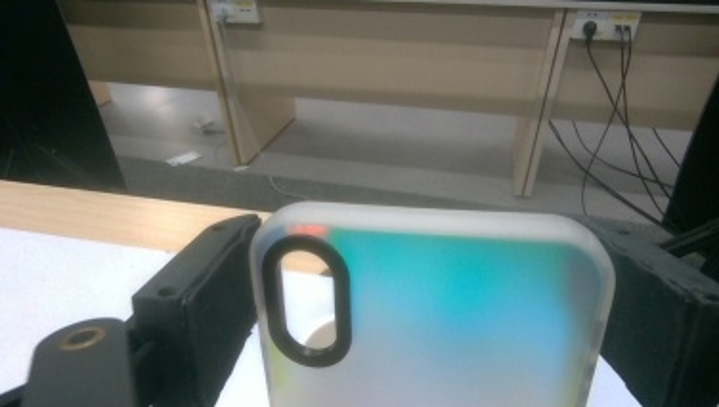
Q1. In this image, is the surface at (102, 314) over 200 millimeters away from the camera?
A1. Yes.

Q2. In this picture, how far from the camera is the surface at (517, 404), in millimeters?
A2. Somewhere near 79 millimeters.

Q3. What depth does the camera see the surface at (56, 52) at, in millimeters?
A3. It's about 1182 millimeters away.

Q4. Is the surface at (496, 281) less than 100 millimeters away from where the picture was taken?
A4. Yes.

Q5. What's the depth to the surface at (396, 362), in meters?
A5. Maybe 0.077 meters.

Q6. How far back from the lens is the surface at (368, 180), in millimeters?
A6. The surface at (368, 180) sits about 1716 millimeters away.

